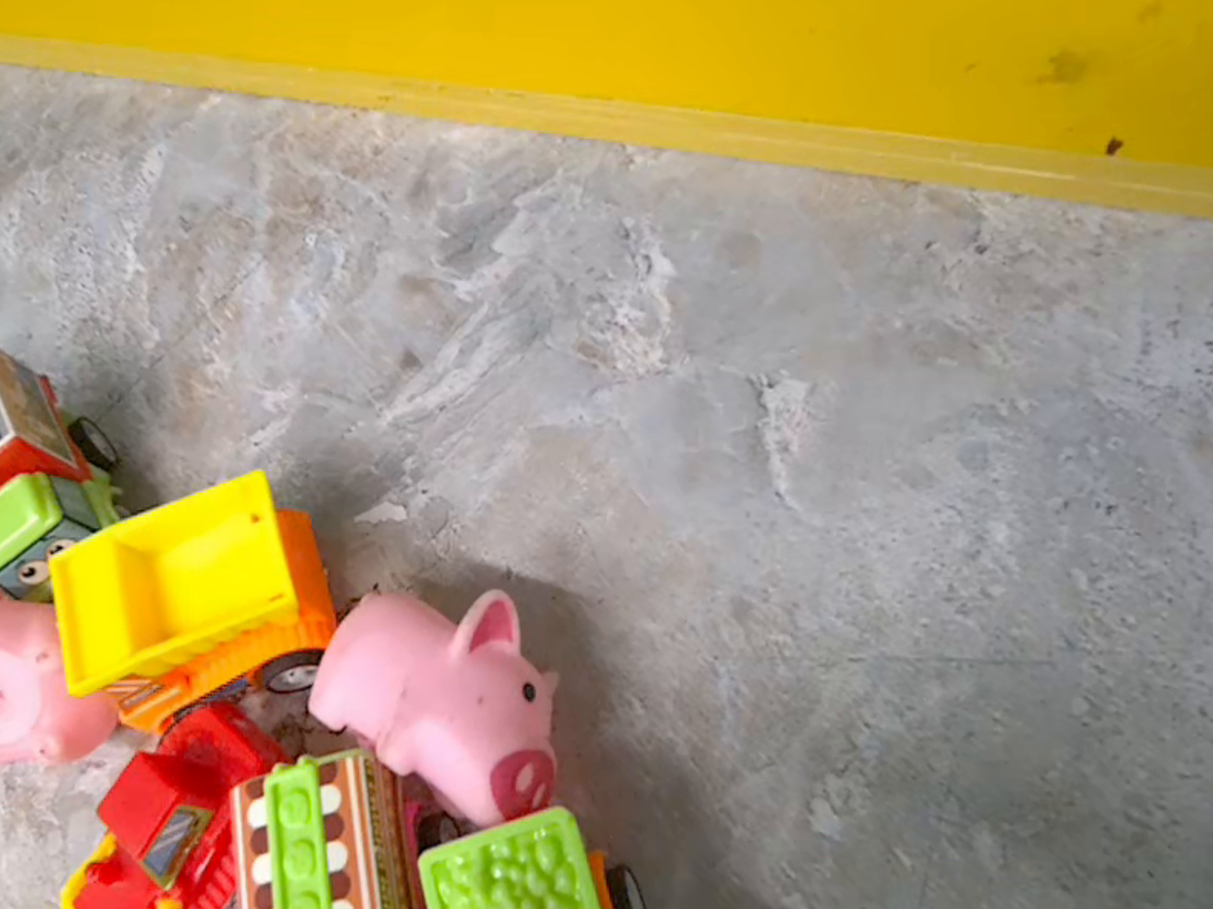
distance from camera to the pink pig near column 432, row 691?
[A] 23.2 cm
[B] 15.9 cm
B
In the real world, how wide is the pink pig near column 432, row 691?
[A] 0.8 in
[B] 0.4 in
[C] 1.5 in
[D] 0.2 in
C
